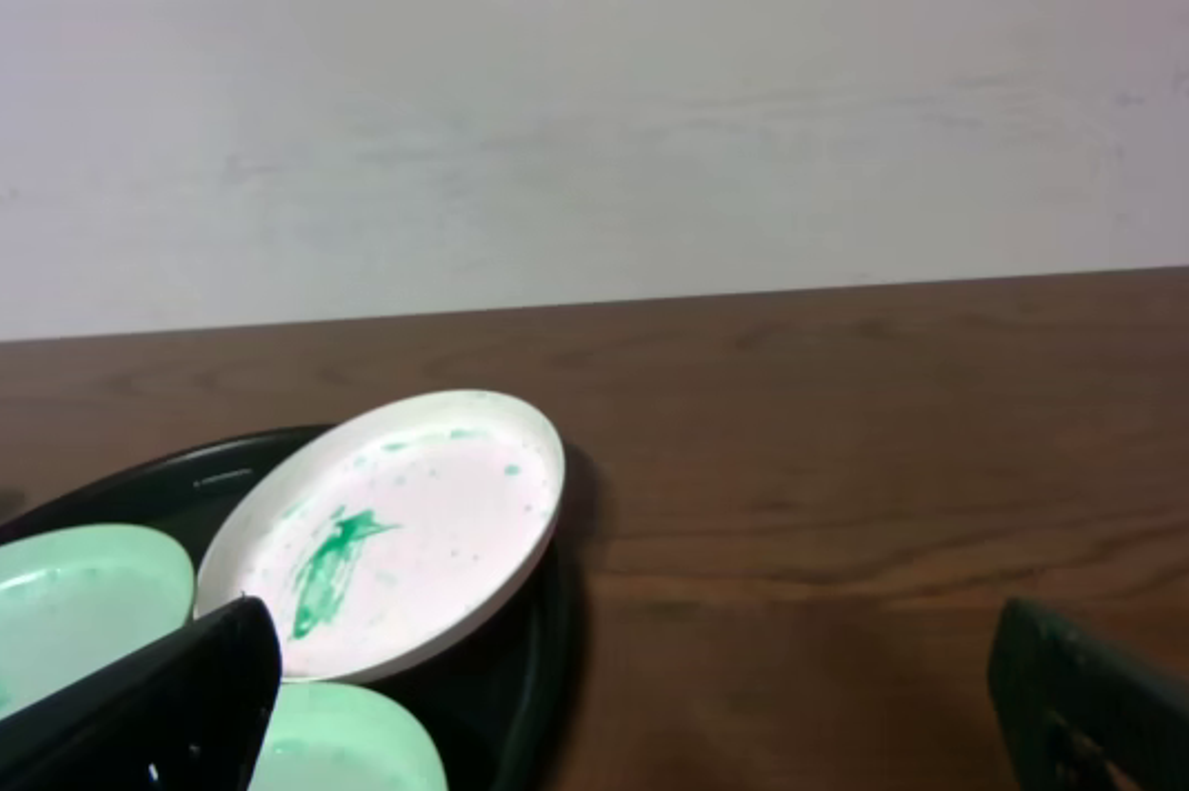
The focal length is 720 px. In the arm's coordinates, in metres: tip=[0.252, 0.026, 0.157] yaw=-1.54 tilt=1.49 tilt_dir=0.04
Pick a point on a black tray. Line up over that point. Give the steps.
Black tray: at (483, 692)
Where the gripper would land: below the image
Offset right in the image ≈ -0.080 m
Offset up in the image ≈ 0.128 m
Image right, in the arm's axes = (cos(yaw), sin(yaw)) = (cos(-1.54), sin(-1.54)) = (0.031, -1.000)
Image up, in the arm's axes = (-sin(yaw), cos(yaw)) = (1.000, 0.031)
Move = offset right × image right + offset up × image up = -0.080 × (0.031, -1.000) + 0.128 × (1.000, 0.031) = (0.126, 0.084) m
New position = tip + move = (0.252, 0.026) + (0.126, 0.084) = (0.378, 0.110) m
Length of the move = √(0.126² + 0.084²) = 0.151 m
Already lined up (within 0.02 m)? 0.151 ≥ 0.02, so no
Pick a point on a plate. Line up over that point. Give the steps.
Plate: at (54, 603)
Where the gripper would land: below the image
Offset right in the image ≈ -0.307 m
Offset up in the image ≈ 0.194 m
Image right, in the arm's axes = (cos(yaw), sin(yaw)) = (cos(-1.54), sin(-1.54)) = (0.031, -1.000)
Image up, in the arm's axes = (-sin(yaw), cos(yaw)) = (1.000, 0.031)
Move = offset right × image right + offset up × image up = -0.307 × (0.031, -1.000) + 0.194 × (1.000, 0.031) = (0.184, 0.313) m
New position = tip + move = (0.252, 0.026) + (0.184, 0.313) = (0.436, 0.339) m
Length of the move = √(0.184² + 0.313²) = 0.363 m
Already lined up (within 0.02 m)? 0.363 ≥ 0.02, so no
